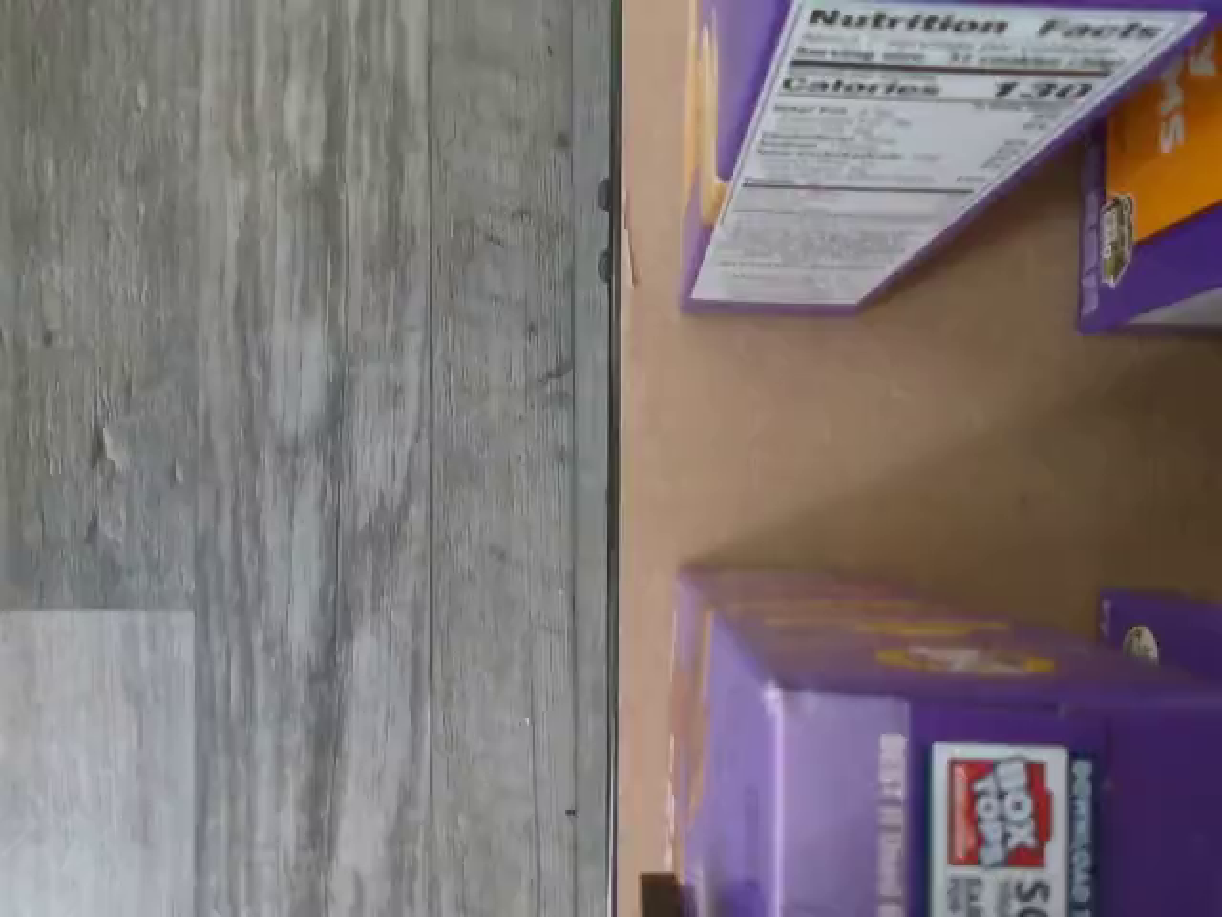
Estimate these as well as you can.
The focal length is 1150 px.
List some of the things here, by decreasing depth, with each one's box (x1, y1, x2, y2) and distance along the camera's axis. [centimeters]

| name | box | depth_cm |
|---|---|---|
| purple cookie box | [1100, 590, 1222, 682] | 27.3 |
| purple cookie box | [1079, 128, 1222, 334] | 25.1 |
| purple cookie box | [680, 0, 1218, 317] | 13.6 |
| purple cookie box | [670, 571, 1222, 917] | 11.2 |

